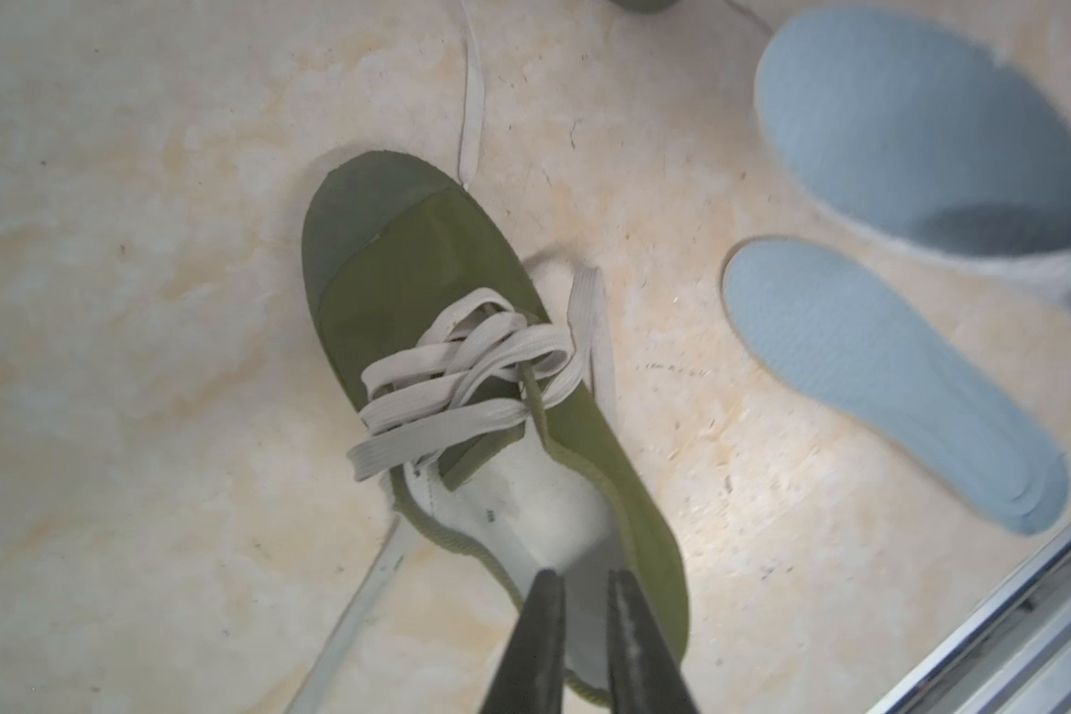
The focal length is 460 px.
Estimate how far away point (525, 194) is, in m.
0.26
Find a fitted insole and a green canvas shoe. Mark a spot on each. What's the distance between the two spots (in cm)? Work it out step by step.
Fitted insole: pixel (822, 323), depth ~ 27.3 cm
Green canvas shoe: pixel (467, 380), depth ~ 16.2 cm
Difference across the image ~ 18.5 cm
Depth difference = 27.3 - 16.2 = 11.1 cm
Straight-line distance = sqrt(difference across the image**2 + depth difference**2) = sqrt(18.5**2 + 11.1**2) = 21.6 cm
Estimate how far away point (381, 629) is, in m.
0.23
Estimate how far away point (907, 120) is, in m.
0.15
